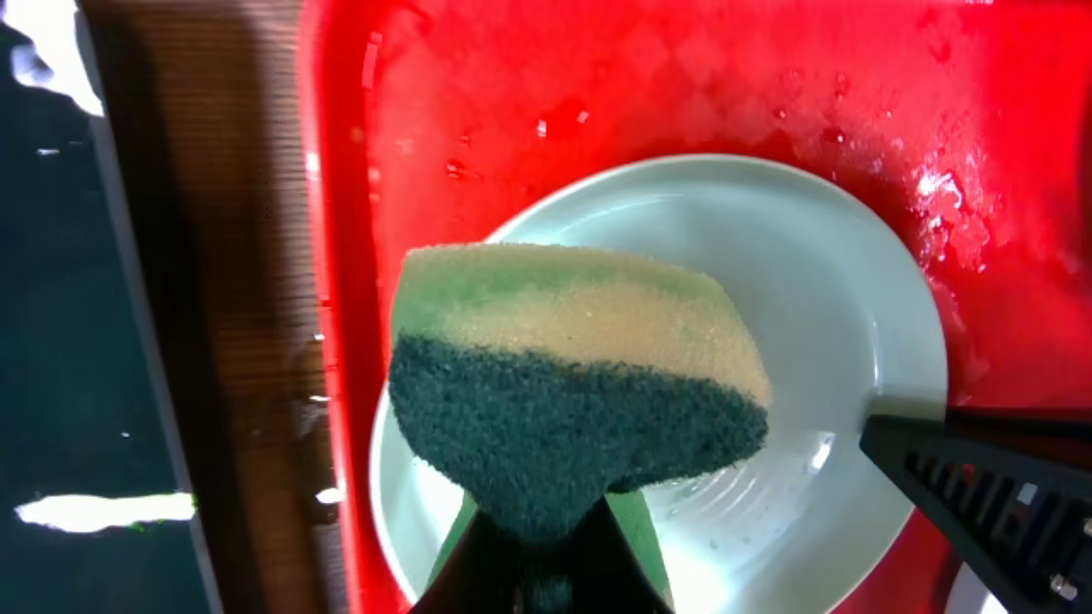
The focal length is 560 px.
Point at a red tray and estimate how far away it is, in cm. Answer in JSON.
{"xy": [480, 99], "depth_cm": 15.0}
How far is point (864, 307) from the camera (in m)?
0.182
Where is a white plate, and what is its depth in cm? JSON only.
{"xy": [778, 527], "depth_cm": 20.7}
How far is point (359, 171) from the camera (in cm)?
14.6
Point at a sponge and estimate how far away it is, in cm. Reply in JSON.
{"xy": [582, 384], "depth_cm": 7.1}
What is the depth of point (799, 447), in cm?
19.9
